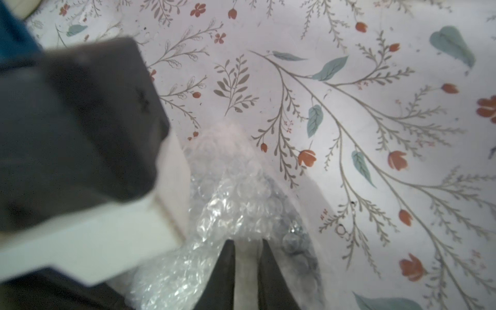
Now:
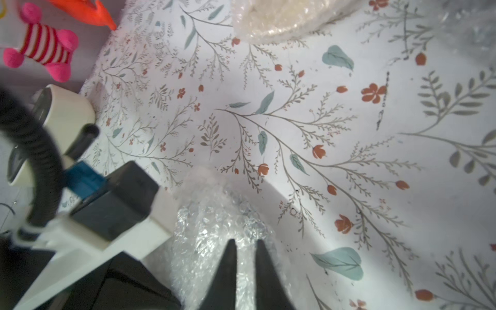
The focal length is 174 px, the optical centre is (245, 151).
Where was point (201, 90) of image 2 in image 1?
[233, 16]
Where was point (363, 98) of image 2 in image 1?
[479, 111]
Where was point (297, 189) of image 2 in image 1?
[353, 201]
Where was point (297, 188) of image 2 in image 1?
[355, 199]
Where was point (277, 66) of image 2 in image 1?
[359, 24]
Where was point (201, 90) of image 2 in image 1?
[232, 16]
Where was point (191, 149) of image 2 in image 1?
[196, 94]
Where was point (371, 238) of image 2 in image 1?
[449, 298]
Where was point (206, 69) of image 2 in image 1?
out of view
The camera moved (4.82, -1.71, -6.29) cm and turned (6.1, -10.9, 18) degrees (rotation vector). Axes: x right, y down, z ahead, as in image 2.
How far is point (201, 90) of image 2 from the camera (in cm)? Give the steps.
Match in image 1: (232, 16)
Lens distortion: small, but non-square pixels can throw off triangulation
Estimated depth ~ 24.2 cm
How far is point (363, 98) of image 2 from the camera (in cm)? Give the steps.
Match in image 1: (479, 111)
Lens distortion: small
Without the rotation = (479, 111) rotated by (-6.1, 10.9, -18) degrees = (555, 24)
Shift in x = 555 - 363 = 192 px
Pixels from centre = 555 - 245 = 310 px
Depth = (focal length * move right - pixels from centre * move ahead) / shift = (174 * 4.82 - 310 * (-6.29)) / 192 = (838.68 - (-1949.9)) / 192 = 2788.58 / 192 = 14.5 cm
